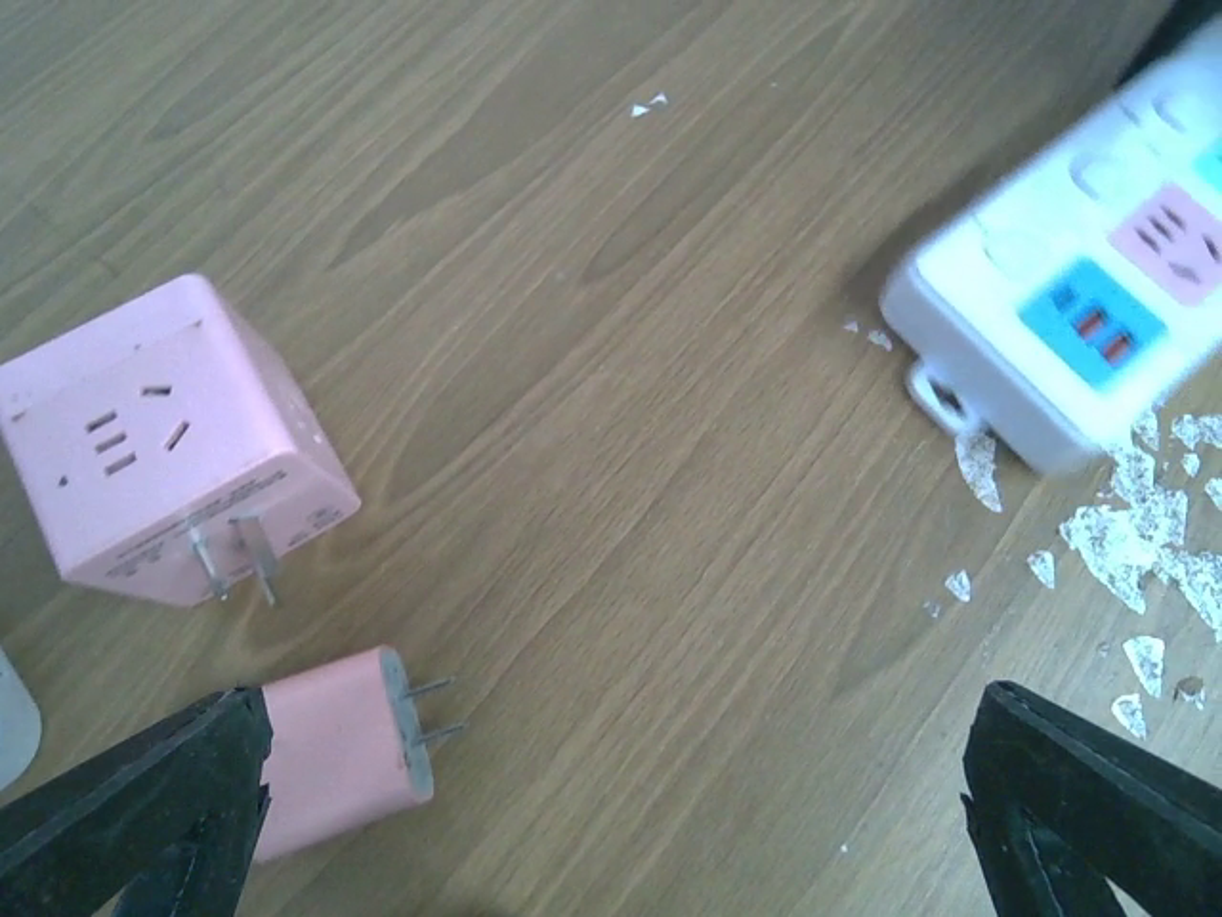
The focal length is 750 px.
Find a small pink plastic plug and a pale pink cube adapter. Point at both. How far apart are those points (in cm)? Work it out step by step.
Small pink plastic plug: at (344, 749), depth: about 18.7 cm
Pale pink cube adapter: at (172, 449), depth: about 17.6 cm
Gap across the image: about 8.4 cm
Depth gap = 18.7 - 17.6 = 1.1 cm
Distance = sqrt(gap across the image^2 + depth gap^2) = sqrt(8.4^2 + 1.1^2) = 8.5 cm
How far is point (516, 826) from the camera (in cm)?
20.6
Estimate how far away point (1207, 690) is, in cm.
21.7
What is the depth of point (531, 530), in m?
0.23
